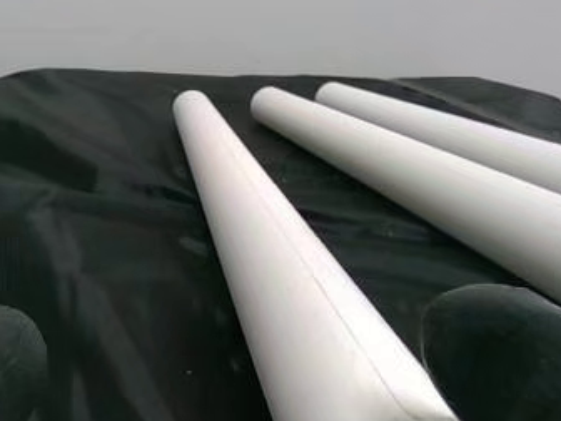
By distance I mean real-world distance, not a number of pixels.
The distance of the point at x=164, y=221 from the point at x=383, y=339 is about one hundred fifty-nine millimetres.
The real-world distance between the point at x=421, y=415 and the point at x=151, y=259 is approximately one hundred fifty-three millimetres.
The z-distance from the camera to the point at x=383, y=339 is one hundred forty-four millimetres.
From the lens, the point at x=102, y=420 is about one hundred sixty-four millimetres away.
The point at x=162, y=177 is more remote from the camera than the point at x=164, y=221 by forty-eight millimetres.
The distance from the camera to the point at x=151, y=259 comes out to two hundred forty-seven millimetres.
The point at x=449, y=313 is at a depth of ninety-four millimetres.
